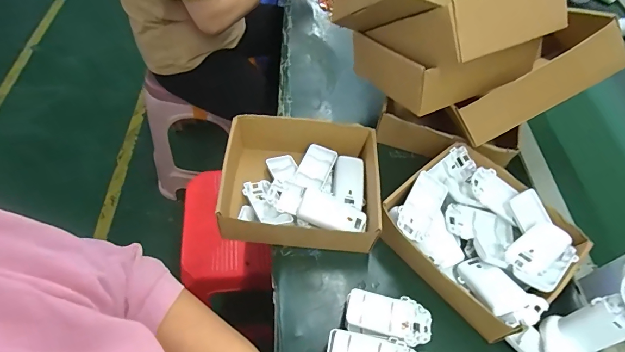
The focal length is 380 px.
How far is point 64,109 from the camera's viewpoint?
5.494 ft

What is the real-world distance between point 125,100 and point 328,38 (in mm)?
1176

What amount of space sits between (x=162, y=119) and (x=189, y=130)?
1.679ft

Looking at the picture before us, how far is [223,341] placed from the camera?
352 mm

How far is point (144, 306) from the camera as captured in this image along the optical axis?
1.201 feet

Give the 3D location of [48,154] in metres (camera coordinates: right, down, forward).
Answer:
(-1.215, -0.097, 1.710)

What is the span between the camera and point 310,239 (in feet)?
1.614

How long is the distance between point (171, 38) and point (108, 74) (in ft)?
3.009

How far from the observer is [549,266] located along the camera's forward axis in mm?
459

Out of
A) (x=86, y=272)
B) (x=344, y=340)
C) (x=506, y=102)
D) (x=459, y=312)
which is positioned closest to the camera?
(x=86, y=272)

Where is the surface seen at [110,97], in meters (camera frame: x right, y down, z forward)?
(-0.882, -0.340, 1.633)

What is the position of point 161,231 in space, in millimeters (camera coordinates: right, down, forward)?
(-571, 210, 1412)

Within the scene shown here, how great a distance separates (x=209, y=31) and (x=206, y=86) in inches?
11.94

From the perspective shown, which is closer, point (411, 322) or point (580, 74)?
point (411, 322)

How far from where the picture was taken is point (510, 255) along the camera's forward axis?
462 mm

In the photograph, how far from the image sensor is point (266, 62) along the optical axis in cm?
114.3

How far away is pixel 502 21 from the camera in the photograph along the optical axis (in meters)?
0.453

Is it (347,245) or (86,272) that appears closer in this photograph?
(86,272)

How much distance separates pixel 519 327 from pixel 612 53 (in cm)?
34.5

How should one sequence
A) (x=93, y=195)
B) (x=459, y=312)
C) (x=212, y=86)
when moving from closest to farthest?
(x=459, y=312), (x=212, y=86), (x=93, y=195)

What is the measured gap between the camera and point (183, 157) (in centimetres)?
169.4

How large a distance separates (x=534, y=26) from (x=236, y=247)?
622mm

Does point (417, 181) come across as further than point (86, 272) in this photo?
Yes
